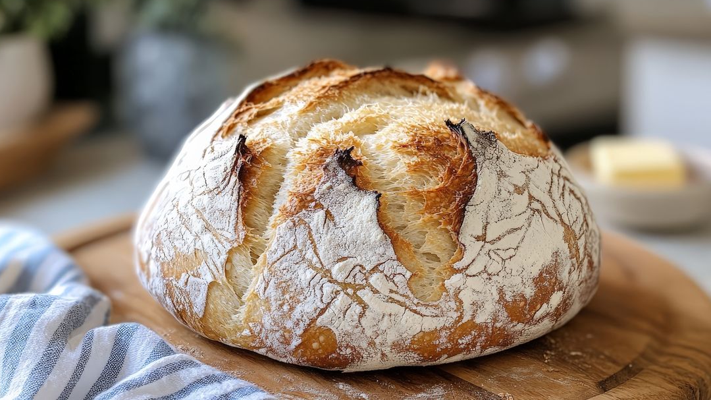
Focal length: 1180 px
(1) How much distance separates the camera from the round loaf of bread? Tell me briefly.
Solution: Close to 592 millimetres.
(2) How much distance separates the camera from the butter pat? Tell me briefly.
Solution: Close to 813 millimetres.
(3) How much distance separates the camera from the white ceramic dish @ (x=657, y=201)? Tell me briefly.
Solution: Close to 806 millimetres.
